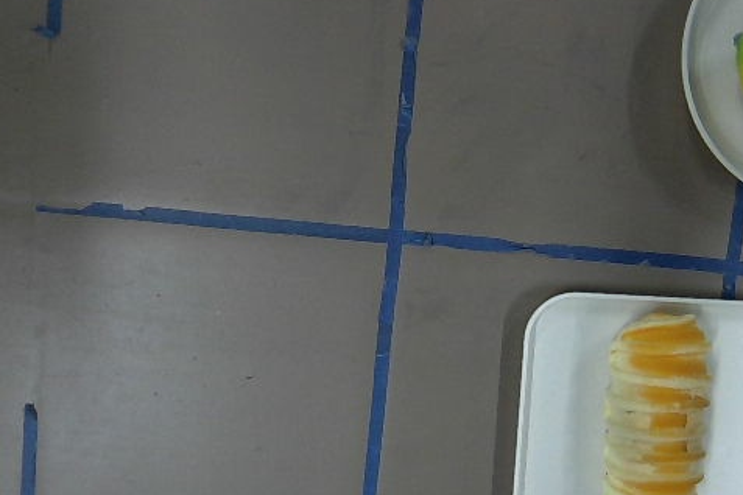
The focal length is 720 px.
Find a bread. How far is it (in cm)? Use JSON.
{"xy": [656, 419], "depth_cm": 47.4}
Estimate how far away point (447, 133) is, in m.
0.496
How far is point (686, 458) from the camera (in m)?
0.477
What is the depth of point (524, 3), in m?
0.488
